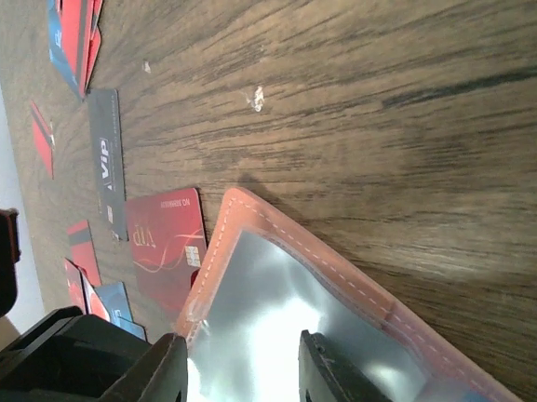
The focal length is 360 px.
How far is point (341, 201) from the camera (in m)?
0.09
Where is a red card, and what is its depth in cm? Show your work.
Location: (81, 241)
Opposite edges: (76, 224), (89, 281)
Size in pixels = sqrt((89 - 76)^2 + (281 - 224)^2) = 58 px
Actual size ≈ 5.1 cm
Depth = focal length * actual size / size in pixels = 360 * 5.1 / 58 = 31.7 cm
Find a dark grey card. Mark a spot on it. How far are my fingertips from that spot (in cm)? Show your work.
Where the fingertips would meet: pixel (243, 354), depth ≈ 9.5 cm
Dark grey card: pixel (103, 102), depth ≈ 20.5 cm
Ahead = object depth - fingertip depth = 20.5 - 9.5 = 11.0 cm
Right of the fingertips ≈ -7.7 cm
Down from the fingertips ≈ -10.3 cm
Straight-line distance = sqrt(ahead^2 + right^2 + down^2) = sqrt(11.0^2 + (-7.7)^2 + (-10.3)^2) = 16.9 cm
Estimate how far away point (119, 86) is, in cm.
18.3
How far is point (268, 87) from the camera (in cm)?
9.8
